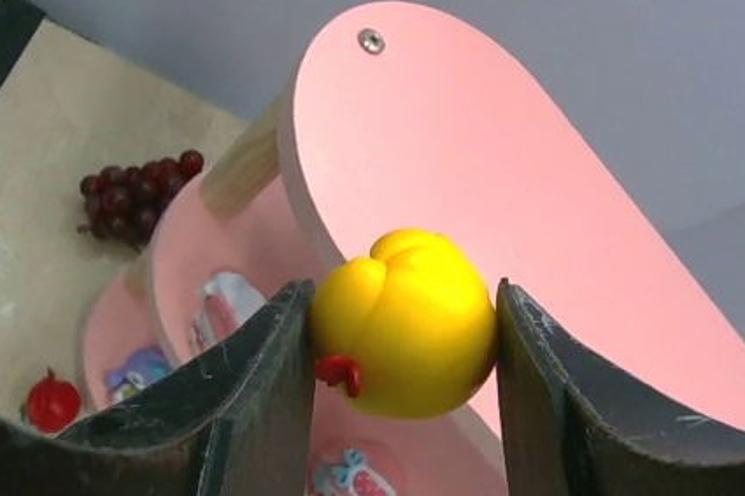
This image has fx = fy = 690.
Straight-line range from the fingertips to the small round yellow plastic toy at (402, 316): 1 inch.
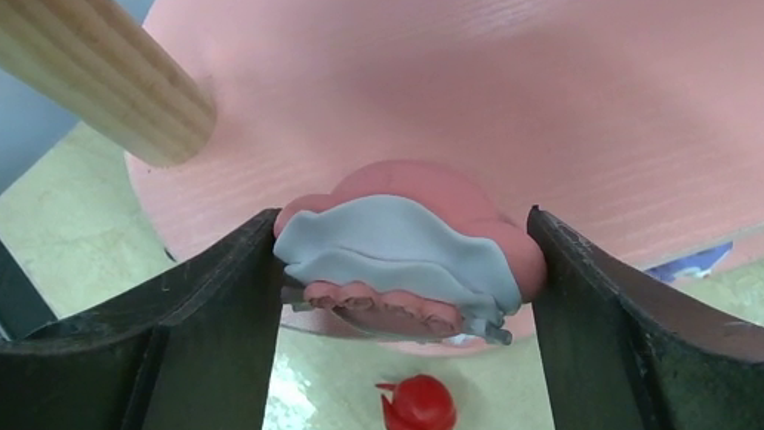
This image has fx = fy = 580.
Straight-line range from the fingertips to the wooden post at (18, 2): 4 inches.
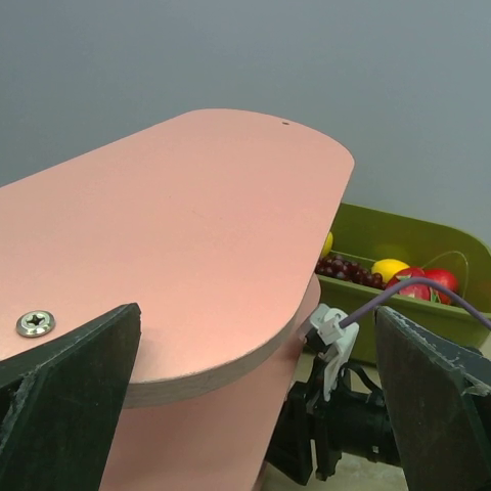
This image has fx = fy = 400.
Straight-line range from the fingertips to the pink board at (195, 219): 4 inches.
